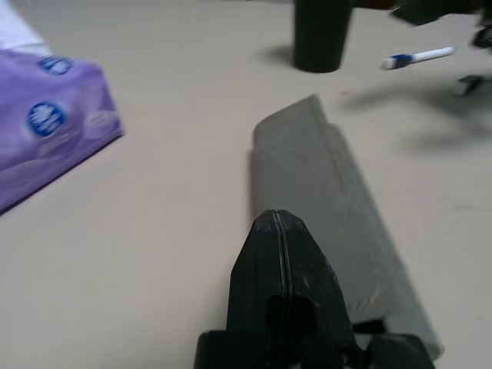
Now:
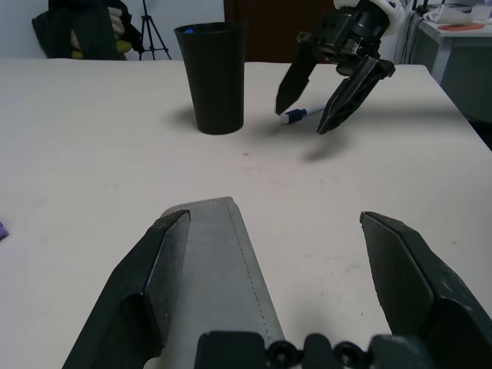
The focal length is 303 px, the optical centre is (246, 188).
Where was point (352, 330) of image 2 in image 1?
[457, 261]
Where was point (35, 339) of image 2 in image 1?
[152, 215]
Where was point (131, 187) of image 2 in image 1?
[229, 110]
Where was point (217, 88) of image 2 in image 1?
[324, 21]
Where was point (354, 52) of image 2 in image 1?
out of view
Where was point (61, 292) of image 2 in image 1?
[171, 184]
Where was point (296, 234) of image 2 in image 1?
[397, 170]
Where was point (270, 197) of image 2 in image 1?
[370, 135]
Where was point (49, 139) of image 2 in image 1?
[151, 63]
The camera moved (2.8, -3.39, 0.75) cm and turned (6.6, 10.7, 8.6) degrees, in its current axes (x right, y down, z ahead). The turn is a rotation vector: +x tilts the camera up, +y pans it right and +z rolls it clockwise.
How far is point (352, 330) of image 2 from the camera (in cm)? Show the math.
Same point in image 1: (457, 261)
Lens distortion: small
Corrected for the turn = (457, 261) rotated by (-6.6, -10.7, -8.6) degrees = (396, 263)
Disparity in y = 263 - 330 = -67 px
Pixels from centre = 263 - 188 = 75 px
Depth = (focal length * move down - pixels from centre * move ahead) / disparity = (303 * (-3.39) - 75 * 0.75) / (-67) = (-1027.17 - 56.25) / (-67) = -1083.42 / (-67) = 16.2 cm
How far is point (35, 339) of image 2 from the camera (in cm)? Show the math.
Same point in image 1: (152, 215)
Lens distortion: small
Corrected for the turn = (152, 215) rotated by (-6.6, -10.7, -8.6) degrees = (91, 274)
Disparity in y = 274 - 339 = -65 px
Pixels from centre = 274 - 188 = 86 px
Depth = (focal length * move down - pixels from centre * move ahead) / disparity = (303 * (-3.39) - 86 * 0.75) / (-65) = (-1027.17 - 64.5) / (-65) = -1091.67 / (-65) = 16.8 cm
